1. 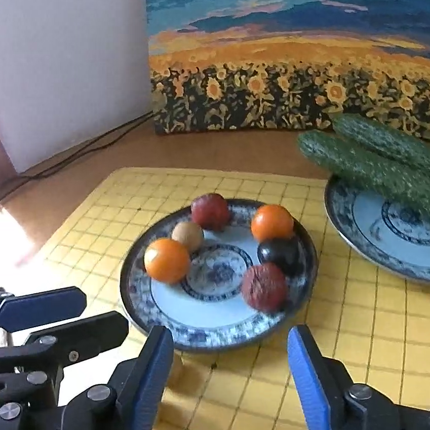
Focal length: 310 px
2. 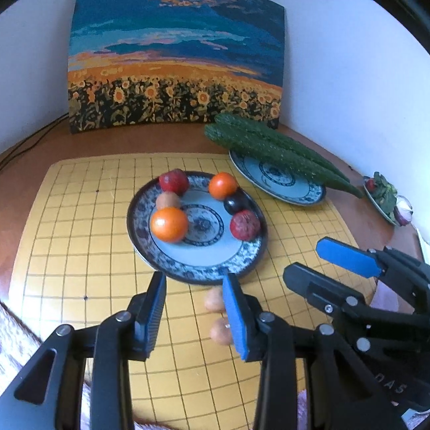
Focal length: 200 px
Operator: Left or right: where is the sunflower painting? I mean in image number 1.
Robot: right
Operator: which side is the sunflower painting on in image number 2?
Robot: left
